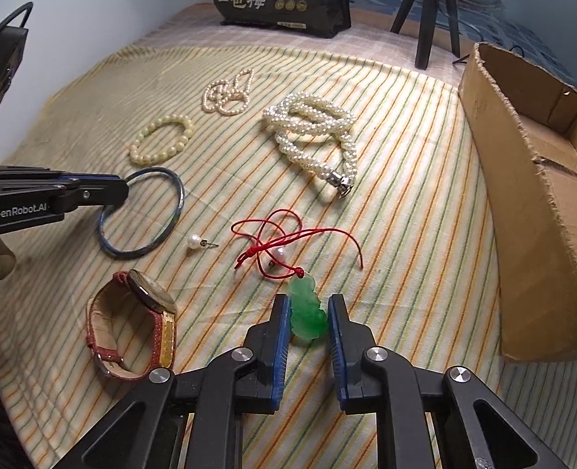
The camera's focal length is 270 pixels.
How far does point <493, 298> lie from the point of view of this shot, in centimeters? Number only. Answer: 11
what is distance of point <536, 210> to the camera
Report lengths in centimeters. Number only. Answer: 8
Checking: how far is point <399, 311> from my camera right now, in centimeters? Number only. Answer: 12
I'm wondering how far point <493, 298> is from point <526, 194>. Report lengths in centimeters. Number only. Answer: 6
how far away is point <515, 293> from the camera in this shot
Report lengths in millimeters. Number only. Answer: 95
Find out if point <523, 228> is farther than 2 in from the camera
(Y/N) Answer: Y.
